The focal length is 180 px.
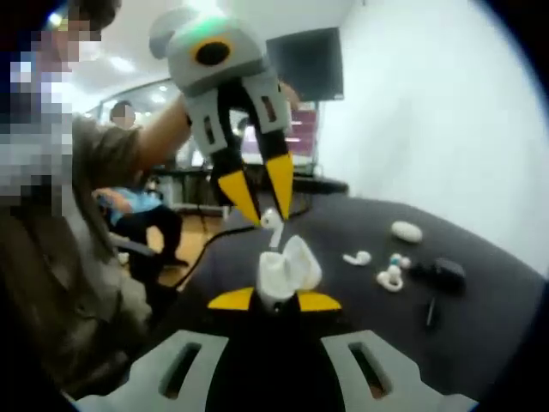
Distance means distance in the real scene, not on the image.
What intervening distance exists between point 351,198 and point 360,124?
763mm

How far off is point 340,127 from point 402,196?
981mm

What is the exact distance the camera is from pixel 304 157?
69.9 cm

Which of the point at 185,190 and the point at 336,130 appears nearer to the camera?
the point at 336,130

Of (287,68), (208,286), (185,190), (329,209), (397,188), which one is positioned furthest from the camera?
(185,190)

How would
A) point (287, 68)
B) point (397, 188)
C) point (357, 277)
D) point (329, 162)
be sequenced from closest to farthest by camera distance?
point (357, 277)
point (287, 68)
point (397, 188)
point (329, 162)

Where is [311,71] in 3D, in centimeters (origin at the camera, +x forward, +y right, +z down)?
(56.3, 14.7, -53.1)

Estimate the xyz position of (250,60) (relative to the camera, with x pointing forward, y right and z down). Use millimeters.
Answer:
(102, -18, -108)

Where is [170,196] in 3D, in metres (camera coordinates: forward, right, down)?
(2.243, -1.460, -0.141)

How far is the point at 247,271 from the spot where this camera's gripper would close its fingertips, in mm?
55

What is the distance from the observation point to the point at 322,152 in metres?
1.965

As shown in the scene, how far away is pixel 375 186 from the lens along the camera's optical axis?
965 millimetres

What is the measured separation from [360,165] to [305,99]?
71.0 cm

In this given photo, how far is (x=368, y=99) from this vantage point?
3.098 feet

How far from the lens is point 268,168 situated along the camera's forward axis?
5.25 inches

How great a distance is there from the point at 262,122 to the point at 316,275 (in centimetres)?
11.7

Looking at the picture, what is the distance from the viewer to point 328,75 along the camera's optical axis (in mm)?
532

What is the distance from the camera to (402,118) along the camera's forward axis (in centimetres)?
65.6

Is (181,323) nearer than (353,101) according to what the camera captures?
Yes

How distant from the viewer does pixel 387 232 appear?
296mm

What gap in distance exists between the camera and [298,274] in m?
0.104

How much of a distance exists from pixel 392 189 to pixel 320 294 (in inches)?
36.57

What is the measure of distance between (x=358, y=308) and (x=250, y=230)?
19.5cm

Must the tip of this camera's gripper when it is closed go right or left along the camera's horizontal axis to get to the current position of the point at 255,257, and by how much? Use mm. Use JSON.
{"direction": "left", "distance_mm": 33}

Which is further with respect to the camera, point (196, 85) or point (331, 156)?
point (331, 156)

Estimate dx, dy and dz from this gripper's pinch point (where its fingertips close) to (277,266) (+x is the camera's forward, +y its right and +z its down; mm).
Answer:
(-10, -9, -15)

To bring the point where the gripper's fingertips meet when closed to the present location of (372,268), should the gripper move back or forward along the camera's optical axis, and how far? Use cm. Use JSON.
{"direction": "forward", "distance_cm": 4.9}
